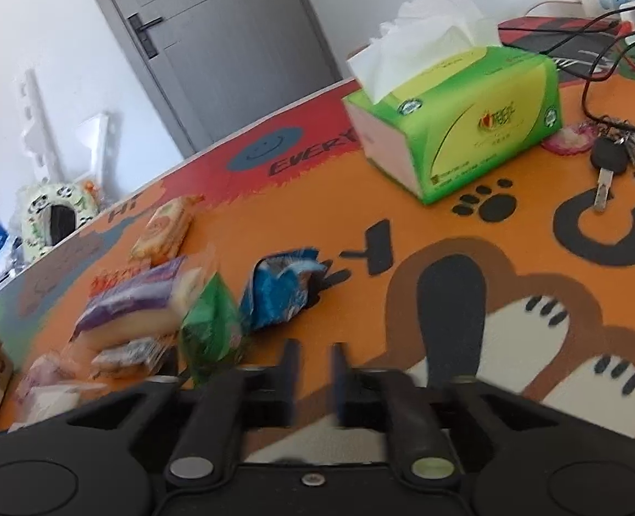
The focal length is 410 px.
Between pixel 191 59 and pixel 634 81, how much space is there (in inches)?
69.19

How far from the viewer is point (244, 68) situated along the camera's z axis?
5.647 ft

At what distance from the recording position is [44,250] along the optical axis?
4.901 feet

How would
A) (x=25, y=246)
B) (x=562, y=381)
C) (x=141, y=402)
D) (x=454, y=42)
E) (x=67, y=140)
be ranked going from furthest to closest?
(x=67, y=140) > (x=25, y=246) > (x=454, y=42) > (x=562, y=381) > (x=141, y=402)

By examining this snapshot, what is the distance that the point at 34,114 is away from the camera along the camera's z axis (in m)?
1.442

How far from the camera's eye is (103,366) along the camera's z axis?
0.752 feet

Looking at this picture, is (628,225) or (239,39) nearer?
(628,225)

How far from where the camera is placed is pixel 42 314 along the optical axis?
371 millimetres

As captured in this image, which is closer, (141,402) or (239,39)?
(141,402)

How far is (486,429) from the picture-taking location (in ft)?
0.219

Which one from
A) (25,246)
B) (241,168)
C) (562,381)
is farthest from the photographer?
(25,246)

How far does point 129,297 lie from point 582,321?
9.62 inches

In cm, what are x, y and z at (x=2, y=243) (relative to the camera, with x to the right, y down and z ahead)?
(-161.0, -7.0, 165.0)

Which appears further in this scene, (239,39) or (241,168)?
(239,39)

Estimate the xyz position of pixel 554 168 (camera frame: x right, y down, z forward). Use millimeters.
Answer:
(151, -57, 227)

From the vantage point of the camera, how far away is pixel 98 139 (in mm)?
1559

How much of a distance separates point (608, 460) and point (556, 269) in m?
0.142

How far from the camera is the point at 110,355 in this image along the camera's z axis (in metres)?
0.231

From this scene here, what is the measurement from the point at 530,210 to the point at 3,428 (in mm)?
414

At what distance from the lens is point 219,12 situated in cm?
155.4

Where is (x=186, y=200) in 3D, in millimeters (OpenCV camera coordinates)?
(-120, -53, 362)

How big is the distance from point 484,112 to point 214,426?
226 millimetres

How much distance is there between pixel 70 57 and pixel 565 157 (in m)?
1.927
